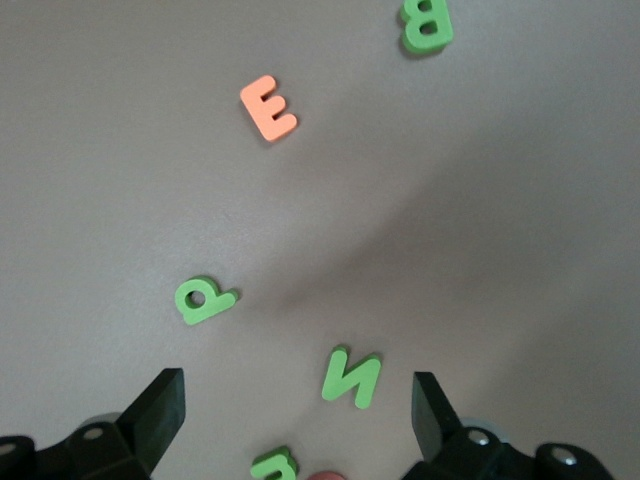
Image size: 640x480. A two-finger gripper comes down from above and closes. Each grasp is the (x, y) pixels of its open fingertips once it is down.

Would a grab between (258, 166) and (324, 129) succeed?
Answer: No

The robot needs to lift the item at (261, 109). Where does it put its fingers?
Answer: [[237, 130], [303, 91]]

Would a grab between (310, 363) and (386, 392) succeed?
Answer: Yes

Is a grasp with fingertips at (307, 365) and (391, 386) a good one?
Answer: Yes

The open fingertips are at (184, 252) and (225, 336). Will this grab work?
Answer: Yes

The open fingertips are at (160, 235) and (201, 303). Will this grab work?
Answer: No

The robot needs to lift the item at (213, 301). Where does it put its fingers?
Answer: [[189, 258], [224, 328]]

